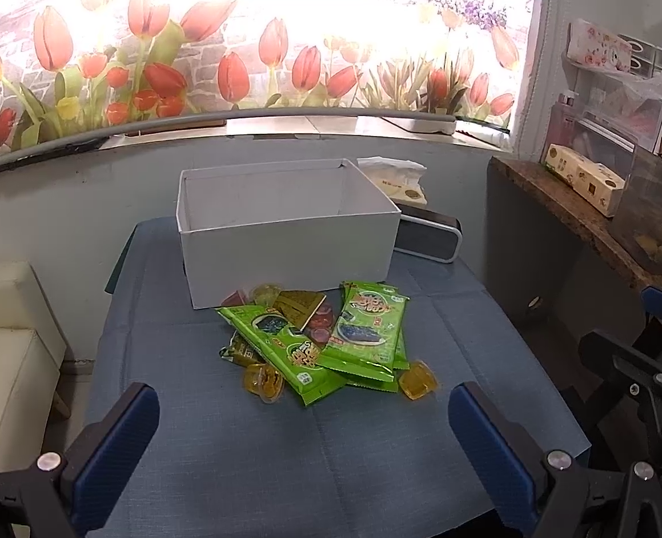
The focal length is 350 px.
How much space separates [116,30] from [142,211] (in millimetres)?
404

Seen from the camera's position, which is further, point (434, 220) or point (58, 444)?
point (58, 444)

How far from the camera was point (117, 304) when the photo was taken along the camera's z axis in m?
0.429

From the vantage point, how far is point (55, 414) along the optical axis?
776 mm

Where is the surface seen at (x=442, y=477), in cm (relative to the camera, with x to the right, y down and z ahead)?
(11.5, 20.4, 29.2)

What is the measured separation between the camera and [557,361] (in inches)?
48.65

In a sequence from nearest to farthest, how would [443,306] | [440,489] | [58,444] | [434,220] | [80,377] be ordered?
[440,489] → [443,306] → [434,220] → [58,444] → [80,377]

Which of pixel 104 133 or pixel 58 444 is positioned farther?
pixel 58 444

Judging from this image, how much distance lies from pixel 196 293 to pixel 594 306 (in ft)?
4.773

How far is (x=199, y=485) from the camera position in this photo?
0.853 ft

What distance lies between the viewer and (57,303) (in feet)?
2.491

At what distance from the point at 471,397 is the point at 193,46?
0.674 meters

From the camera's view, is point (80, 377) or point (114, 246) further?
point (80, 377)

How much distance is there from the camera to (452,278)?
557 millimetres

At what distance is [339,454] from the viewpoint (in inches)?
12.08

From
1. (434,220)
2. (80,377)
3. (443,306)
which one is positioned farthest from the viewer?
(80,377)

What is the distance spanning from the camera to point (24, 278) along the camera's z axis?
24.69 inches

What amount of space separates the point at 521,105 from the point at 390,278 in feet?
2.217

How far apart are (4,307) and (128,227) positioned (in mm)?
428

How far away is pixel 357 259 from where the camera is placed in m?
0.486

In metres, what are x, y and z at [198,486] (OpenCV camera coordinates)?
(-0.118, 0.197, 0.259)

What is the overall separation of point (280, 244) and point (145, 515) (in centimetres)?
33.6

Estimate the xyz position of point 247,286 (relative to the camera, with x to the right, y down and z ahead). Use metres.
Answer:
(-0.108, 0.023, 0.446)
